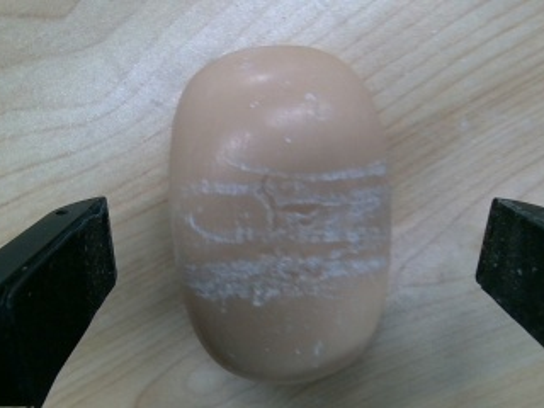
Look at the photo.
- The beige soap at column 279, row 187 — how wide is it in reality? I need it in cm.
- 5.4 cm
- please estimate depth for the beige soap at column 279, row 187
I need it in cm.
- 8.5 cm
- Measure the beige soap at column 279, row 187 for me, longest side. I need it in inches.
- 3.3 in
